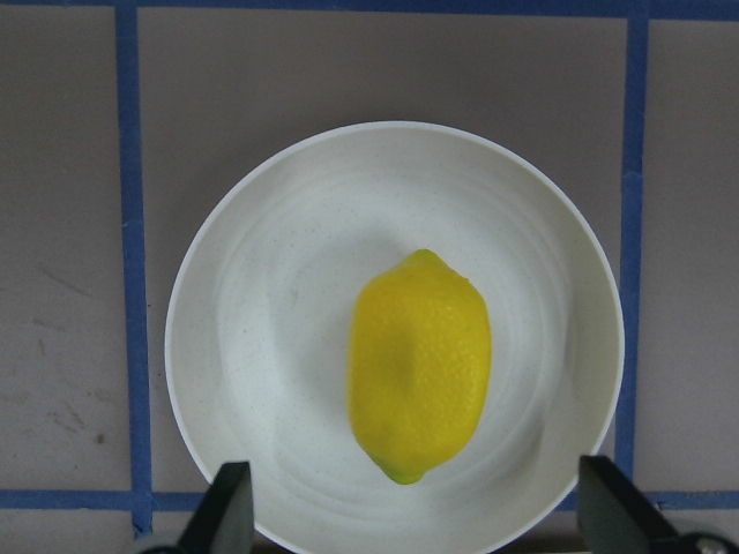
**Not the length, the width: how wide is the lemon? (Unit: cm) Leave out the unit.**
5.3

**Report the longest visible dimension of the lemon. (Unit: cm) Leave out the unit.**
9.2

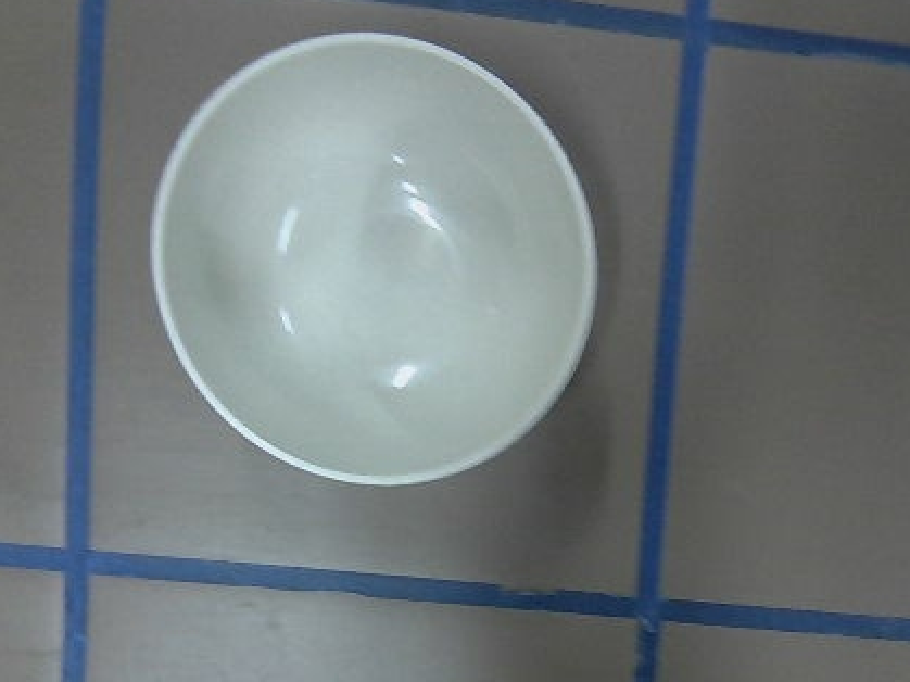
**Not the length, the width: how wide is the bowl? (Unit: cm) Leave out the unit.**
15.1

